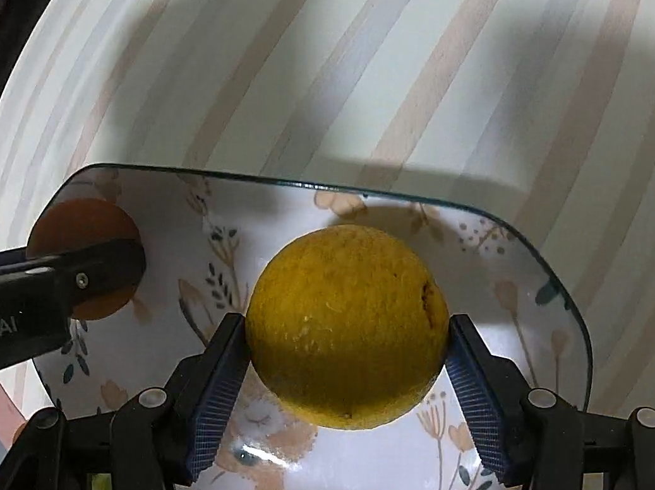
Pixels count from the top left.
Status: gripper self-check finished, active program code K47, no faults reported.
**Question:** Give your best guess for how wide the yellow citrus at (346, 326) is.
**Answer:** 5.4 cm.

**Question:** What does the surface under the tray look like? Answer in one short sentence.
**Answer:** It is a pale surface with wide diagonal stripes.

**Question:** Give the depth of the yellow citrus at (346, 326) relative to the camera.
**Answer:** 9.0 cm.

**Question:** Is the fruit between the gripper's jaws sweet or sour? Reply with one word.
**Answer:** Unknown

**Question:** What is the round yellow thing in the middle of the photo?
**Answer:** A citrus fruit

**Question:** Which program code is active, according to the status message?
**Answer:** K47

